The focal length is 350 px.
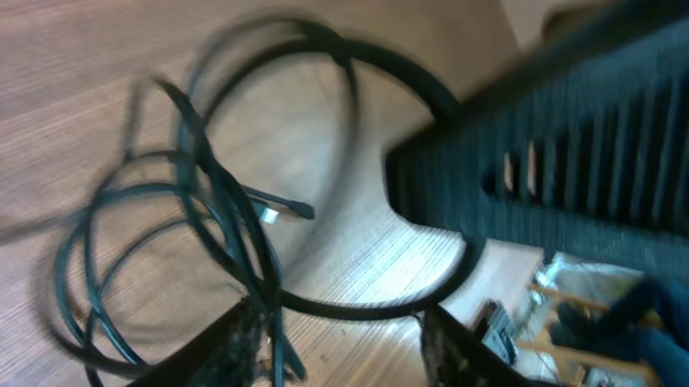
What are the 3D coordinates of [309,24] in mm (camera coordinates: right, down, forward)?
(-42, -198, 404)

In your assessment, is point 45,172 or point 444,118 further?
point 45,172

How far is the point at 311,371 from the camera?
14.31 inches

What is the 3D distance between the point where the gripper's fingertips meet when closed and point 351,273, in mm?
313

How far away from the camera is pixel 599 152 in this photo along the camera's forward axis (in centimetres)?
6.7

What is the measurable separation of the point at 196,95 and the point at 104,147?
9.0 centimetres

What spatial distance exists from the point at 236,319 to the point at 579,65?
0.275ft

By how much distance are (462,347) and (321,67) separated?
15.20 inches

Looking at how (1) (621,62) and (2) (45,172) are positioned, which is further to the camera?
(2) (45,172)

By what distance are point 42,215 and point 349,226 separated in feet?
0.904

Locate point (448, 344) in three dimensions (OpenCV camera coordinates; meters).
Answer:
(0.021, 0.031, 0.072)

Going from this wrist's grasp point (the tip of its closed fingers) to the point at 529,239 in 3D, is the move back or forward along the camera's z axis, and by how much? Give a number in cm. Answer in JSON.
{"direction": "back", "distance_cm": 2.4}

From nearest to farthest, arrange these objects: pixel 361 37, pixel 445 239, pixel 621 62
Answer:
1. pixel 621 62
2. pixel 361 37
3. pixel 445 239

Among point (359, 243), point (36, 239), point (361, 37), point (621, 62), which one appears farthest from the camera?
point (361, 37)

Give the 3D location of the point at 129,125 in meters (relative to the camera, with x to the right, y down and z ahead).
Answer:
(-0.181, -0.058, 0.290)

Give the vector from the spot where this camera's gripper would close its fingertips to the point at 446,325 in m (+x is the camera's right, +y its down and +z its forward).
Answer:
(0.023, -0.004, -0.018)

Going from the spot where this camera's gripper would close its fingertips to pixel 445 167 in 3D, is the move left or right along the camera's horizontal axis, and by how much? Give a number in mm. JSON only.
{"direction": "right", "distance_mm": 20}

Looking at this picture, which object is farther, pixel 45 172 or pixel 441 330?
pixel 45 172

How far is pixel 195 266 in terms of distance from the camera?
30.9 centimetres

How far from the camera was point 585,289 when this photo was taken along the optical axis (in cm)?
203.8

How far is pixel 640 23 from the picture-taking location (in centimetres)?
6.1

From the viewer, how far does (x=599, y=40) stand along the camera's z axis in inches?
2.49

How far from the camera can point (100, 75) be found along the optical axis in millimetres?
282

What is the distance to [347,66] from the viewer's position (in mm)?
429

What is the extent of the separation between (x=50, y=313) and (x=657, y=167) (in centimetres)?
34.3

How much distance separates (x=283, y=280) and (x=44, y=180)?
21.3cm

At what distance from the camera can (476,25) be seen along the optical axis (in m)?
0.598
